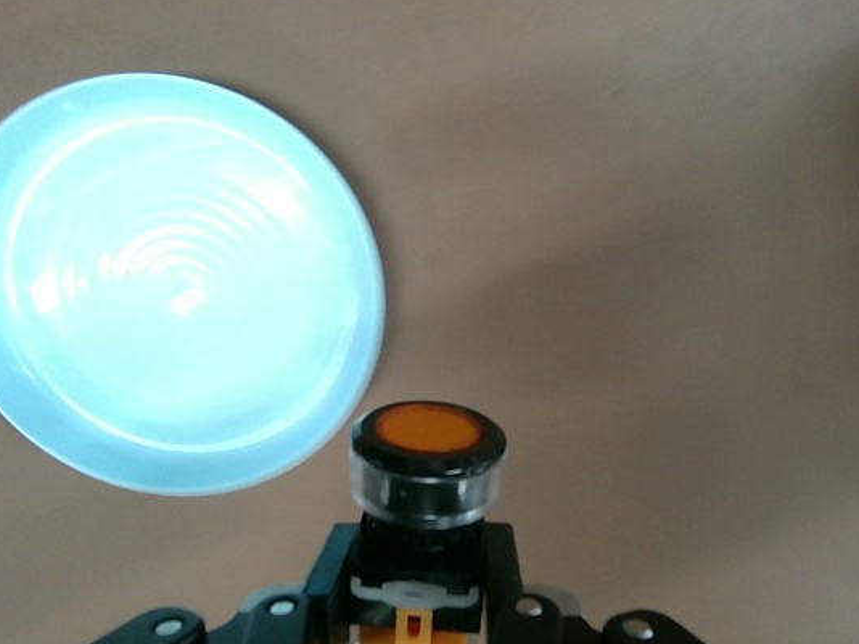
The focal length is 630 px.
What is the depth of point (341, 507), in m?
0.33
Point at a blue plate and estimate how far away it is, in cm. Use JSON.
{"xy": [161, 272], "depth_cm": 28.0}
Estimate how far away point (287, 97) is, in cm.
27.2
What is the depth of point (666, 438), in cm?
33.3
